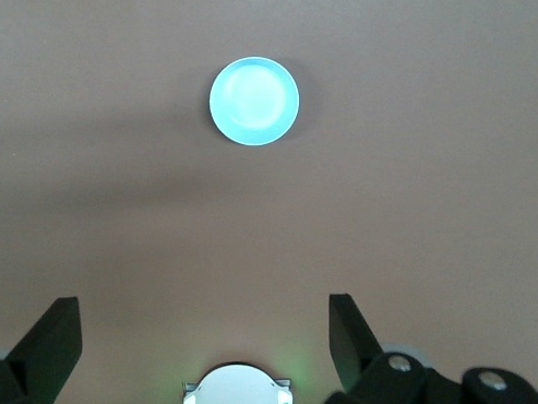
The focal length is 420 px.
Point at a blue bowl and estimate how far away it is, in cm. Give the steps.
Position in the image: (253, 99)
Endpoints: (210, 101), (298, 101)
Apparent size = 298 - 210 = 88 px
True size ≈ 12.2 cm
Distance = focal length · true size / apparent size = 420 · 12.2 / 88 = 58.2 cm
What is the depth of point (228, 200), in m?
0.648
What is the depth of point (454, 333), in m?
0.694
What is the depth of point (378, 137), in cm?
61.5
